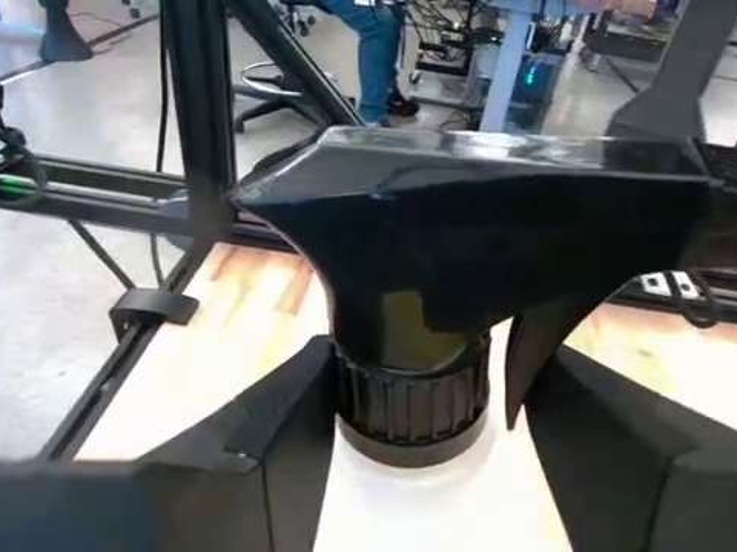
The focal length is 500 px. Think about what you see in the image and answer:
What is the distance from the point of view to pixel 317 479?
3.27 inches

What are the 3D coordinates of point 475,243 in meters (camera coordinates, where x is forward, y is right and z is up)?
(0.071, 0.015, 0.005)

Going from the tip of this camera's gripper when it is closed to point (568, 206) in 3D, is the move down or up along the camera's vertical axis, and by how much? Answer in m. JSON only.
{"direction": "up", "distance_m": 0.028}

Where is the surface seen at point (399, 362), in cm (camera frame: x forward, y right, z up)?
(8.5, 0.6, -1.5)

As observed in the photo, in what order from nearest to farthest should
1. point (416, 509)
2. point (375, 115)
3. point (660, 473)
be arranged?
point (660, 473)
point (416, 509)
point (375, 115)

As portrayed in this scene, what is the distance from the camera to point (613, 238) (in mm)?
67

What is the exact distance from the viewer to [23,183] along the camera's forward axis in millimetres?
469

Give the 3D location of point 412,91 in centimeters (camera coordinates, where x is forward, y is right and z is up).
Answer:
(241.1, 21.6, 90.0)

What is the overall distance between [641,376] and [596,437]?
361 mm

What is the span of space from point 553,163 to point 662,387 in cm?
38.5

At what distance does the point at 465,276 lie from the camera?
0.074 meters

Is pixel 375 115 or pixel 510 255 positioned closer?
pixel 510 255

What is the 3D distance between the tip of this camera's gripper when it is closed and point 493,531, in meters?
0.217

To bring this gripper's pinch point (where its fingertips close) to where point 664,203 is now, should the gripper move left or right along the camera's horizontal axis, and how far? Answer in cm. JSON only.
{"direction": "right", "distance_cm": 2.4}

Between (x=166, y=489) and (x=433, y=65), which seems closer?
(x=166, y=489)

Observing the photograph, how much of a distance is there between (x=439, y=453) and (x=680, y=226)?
0.183ft

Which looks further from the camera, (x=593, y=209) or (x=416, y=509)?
(x=416, y=509)

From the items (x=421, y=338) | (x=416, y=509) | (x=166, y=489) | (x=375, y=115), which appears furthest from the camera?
(x=375, y=115)

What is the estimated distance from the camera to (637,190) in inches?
2.47

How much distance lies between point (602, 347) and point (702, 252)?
374 mm

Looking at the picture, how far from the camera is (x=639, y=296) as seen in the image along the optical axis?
445 millimetres

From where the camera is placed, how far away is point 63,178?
47.8 cm

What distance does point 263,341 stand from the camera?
0.369 metres

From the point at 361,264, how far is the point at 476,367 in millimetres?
30

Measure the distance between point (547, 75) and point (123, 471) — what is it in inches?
101.38

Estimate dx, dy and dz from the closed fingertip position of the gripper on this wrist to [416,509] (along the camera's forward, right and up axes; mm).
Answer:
(174, 13, -115)

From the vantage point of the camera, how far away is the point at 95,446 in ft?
0.954
